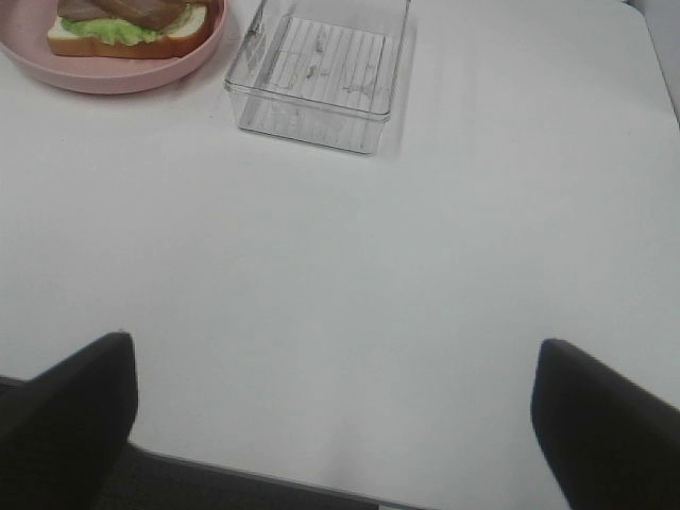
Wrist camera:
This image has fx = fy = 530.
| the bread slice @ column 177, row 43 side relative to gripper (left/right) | Left. |
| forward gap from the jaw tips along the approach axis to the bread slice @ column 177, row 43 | 40 cm. |
